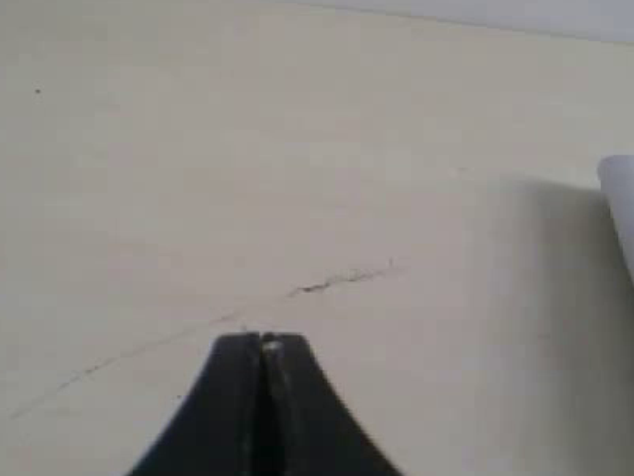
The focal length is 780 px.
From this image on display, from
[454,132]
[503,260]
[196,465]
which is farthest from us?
[454,132]

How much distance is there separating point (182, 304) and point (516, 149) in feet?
0.846

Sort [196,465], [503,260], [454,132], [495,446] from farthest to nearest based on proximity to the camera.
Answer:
[454,132] → [503,260] → [495,446] → [196,465]

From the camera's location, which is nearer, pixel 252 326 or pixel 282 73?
pixel 252 326

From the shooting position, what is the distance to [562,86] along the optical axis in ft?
1.951

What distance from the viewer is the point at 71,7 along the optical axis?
24.04 inches

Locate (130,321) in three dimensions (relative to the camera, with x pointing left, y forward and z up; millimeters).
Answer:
(86, 357, -39)

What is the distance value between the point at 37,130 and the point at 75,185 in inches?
2.56

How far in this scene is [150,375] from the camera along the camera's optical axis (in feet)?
1.099

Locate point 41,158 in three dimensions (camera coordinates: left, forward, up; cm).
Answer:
(16.1, 44.5, 4.6)

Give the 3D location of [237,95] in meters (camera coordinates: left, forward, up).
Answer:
(0.054, 0.530, 0.098)

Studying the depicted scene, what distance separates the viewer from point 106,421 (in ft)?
1.033

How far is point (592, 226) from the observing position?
1.499 ft

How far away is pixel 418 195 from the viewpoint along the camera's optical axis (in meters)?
0.461

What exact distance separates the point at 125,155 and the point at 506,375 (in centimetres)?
24.7

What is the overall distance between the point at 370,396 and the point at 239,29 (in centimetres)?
36.8

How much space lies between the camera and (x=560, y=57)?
0.632 metres

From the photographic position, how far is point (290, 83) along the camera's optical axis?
1.811ft

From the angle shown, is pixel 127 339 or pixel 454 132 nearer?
pixel 127 339

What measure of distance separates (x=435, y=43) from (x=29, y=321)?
1.349 feet

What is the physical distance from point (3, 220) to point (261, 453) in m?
0.339

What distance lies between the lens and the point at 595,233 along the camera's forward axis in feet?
1.482
